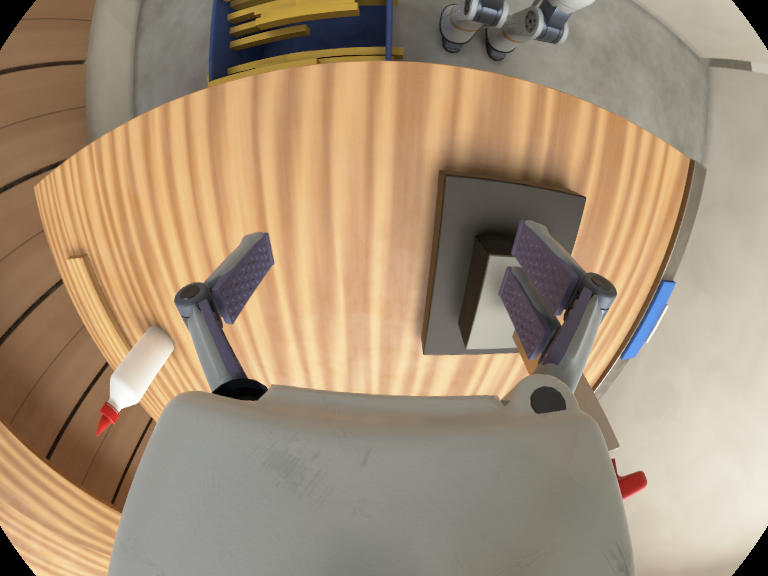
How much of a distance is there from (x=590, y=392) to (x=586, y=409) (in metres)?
0.02

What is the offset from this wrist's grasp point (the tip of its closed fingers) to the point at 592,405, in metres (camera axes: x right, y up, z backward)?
(0.130, -0.093, 0.002)

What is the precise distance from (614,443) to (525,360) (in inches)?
4.04

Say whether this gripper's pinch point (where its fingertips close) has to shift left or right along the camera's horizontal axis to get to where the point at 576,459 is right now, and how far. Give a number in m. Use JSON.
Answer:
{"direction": "right", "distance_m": 0.026}

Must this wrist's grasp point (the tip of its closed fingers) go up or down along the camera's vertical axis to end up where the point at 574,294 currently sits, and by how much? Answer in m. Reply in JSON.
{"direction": "down", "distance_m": 0.020}

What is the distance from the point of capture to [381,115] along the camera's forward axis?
0.22 metres

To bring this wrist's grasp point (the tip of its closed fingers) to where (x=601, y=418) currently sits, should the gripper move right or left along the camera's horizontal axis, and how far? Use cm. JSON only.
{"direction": "right", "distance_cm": 13.2}

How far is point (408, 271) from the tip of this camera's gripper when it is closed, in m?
0.19

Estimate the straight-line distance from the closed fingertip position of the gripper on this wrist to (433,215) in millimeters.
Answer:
166

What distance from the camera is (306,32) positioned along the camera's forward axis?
1.655 feet

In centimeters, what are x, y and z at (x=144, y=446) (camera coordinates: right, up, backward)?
(-122.1, -80.8, -83.1)

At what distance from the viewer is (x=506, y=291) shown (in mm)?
131

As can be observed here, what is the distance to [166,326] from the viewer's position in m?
0.38

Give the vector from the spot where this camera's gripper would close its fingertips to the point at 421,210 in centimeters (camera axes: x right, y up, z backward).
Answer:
(3.6, 6.3, -14.5)

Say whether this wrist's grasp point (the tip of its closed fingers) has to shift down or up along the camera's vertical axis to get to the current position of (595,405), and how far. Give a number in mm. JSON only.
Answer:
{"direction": "down", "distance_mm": 93}

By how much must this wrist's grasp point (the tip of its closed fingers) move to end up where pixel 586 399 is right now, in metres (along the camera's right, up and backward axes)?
(0.128, -0.090, -0.002)

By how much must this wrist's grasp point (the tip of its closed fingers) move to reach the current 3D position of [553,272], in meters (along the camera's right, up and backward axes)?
(0.060, -0.012, 0.041)

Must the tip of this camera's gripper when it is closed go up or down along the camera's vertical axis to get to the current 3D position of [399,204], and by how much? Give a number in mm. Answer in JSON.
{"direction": "up", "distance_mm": 68}

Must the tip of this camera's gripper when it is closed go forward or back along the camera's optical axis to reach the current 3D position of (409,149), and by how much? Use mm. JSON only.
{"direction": "forward", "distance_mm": 111}
